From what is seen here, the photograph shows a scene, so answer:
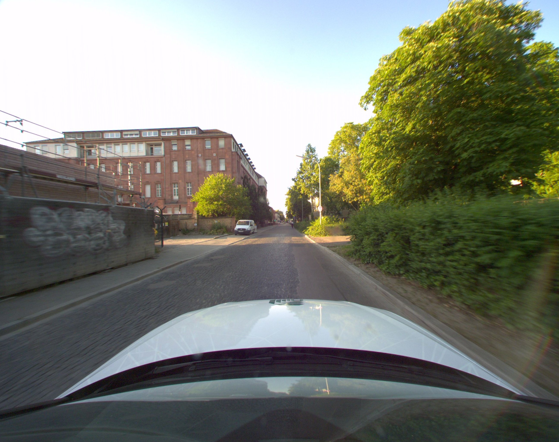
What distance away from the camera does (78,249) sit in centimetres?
588

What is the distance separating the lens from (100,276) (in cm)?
623

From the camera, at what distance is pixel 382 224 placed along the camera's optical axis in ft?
19.7

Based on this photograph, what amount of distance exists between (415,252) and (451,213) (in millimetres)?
1294

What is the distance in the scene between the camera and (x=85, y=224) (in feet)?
20.0

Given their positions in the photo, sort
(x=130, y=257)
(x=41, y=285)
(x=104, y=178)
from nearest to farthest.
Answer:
(x=41, y=285)
(x=130, y=257)
(x=104, y=178)

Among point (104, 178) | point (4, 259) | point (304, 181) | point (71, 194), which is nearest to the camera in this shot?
point (4, 259)

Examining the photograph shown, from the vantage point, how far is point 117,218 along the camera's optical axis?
7.21 m

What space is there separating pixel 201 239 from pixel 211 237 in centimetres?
231

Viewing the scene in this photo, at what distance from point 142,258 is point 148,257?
1.34 feet

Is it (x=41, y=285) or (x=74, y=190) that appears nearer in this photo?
(x=41, y=285)

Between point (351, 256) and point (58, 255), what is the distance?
8820 millimetres

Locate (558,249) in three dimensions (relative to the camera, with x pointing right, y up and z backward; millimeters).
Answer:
(3217, -340, -2449)

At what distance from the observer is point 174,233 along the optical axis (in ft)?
87.3

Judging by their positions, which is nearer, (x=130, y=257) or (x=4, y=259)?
(x=4, y=259)

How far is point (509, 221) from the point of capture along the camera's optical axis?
2988mm

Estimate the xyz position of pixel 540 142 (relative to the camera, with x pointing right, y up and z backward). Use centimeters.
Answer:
(1019, 302, -829)

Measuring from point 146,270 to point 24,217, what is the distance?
3028mm

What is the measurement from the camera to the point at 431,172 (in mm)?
8669

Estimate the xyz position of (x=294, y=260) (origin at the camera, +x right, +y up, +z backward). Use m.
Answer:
(0.40, -1.50, -7.81)

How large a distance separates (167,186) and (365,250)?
4155 cm

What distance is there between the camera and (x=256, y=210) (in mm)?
44040

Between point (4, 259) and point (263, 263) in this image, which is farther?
point (263, 263)
